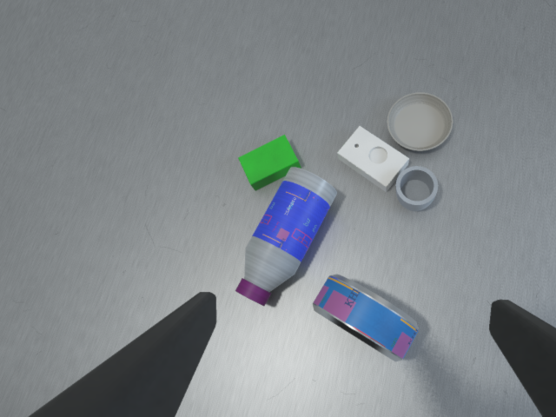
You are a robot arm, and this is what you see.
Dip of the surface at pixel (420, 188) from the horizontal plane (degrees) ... 1
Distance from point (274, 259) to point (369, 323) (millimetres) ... 105
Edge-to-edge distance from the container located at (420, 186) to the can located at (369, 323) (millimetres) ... 91
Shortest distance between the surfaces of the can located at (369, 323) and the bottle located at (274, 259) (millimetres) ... 34
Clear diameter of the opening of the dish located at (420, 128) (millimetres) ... 62
